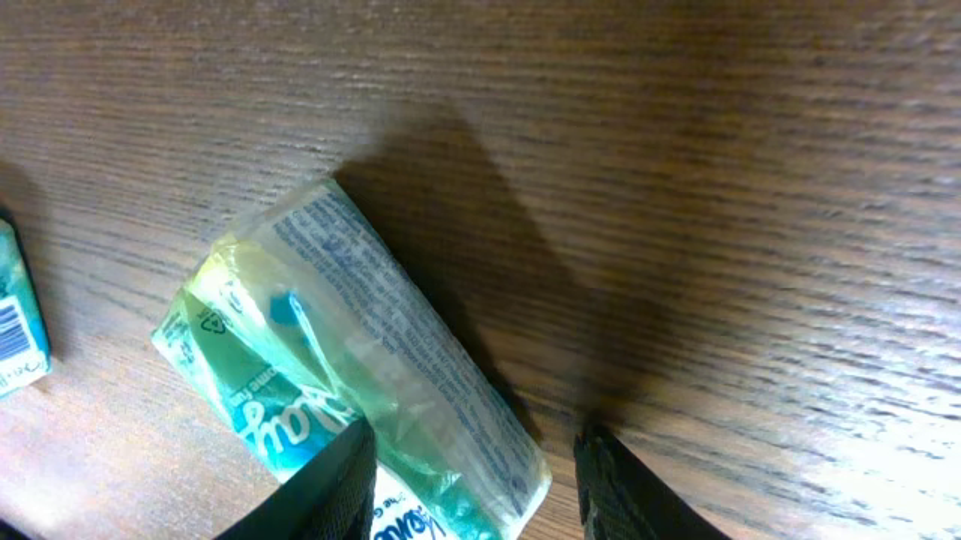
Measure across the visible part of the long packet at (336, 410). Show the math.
Real span ≈ 4.5 cm
Edge pixels: (267, 464), (446, 328)
Span in the image = √((446 - 267)² + (464 - 328)²) = 225 px
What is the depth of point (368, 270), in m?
0.09
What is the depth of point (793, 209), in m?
0.06
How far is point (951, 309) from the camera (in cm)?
6.2
